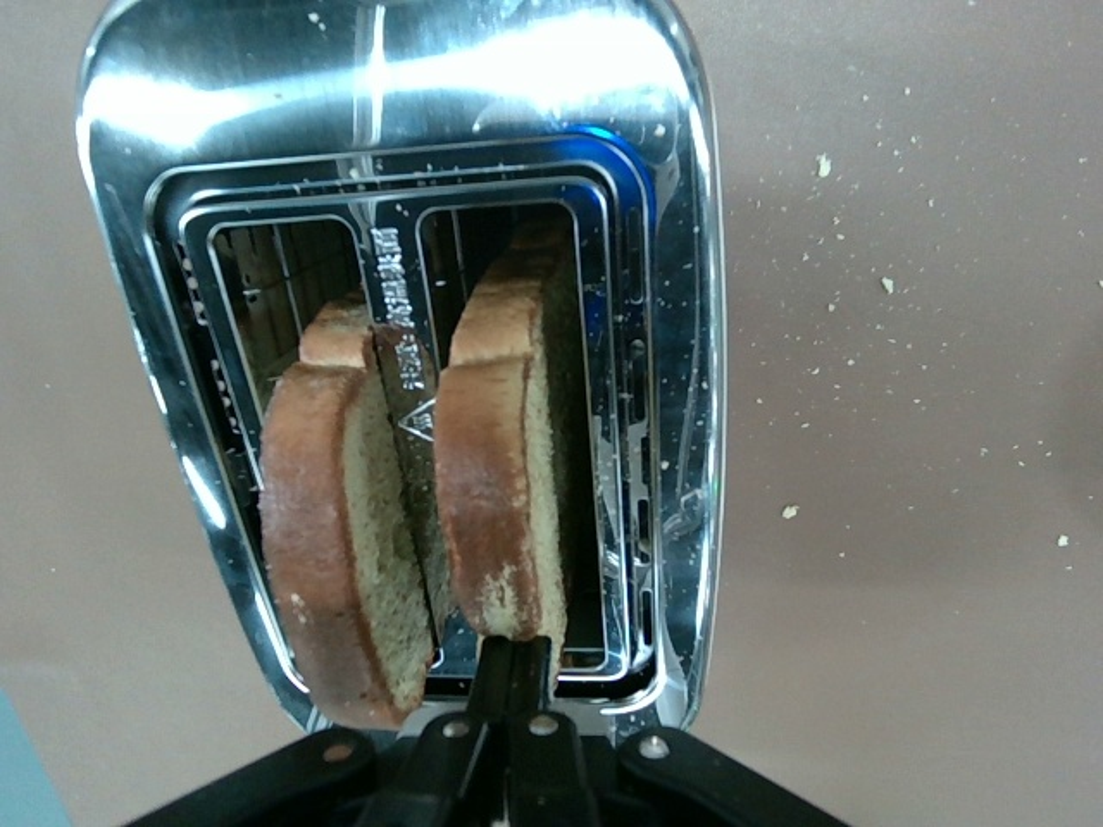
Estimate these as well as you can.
**Question:** If the toaster swapped spots with whatever lies at the centre of the frame, would the toaster head right or left?
**Answer:** right

**Question:** If the toaster had to be moved to sit on the centre marker, should it go right or left?
**Answer:** right

